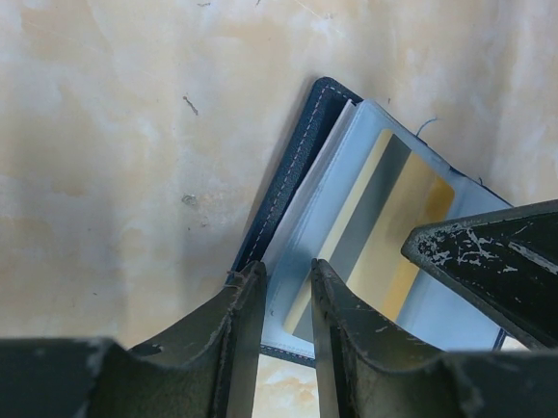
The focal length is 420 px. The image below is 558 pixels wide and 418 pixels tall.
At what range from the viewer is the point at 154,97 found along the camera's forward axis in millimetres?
119

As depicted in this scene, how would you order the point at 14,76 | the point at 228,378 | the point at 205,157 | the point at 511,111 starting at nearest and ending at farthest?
the point at 228,378
the point at 14,76
the point at 205,157
the point at 511,111

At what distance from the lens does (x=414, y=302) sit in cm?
16.8

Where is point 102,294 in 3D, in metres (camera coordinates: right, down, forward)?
(-0.051, 0.025, 0.120)

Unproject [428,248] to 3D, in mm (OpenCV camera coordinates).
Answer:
(53, 14, 147)

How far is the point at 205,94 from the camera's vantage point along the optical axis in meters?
0.125

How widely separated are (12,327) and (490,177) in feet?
0.608

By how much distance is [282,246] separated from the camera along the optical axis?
0.456ft

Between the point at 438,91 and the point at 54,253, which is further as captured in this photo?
the point at 438,91

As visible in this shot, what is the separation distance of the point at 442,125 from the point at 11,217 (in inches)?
5.96

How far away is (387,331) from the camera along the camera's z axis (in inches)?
3.28

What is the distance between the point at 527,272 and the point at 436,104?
72 millimetres

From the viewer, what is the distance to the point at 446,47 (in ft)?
0.530

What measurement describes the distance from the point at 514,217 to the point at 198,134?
100mm

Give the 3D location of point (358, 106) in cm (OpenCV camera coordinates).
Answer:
(2.7, -3.5, 14.2)

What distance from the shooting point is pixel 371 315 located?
0.307 feet

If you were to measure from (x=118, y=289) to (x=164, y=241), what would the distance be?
1.9 cm

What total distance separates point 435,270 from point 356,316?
0.064m

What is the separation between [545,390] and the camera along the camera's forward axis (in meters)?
0.030

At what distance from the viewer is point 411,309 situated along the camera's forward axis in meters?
0.167

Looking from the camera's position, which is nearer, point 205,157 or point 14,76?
point 14,76

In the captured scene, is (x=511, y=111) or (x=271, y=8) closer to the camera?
(x=271, y=8)

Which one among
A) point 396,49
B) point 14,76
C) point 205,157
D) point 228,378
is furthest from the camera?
point 396,49
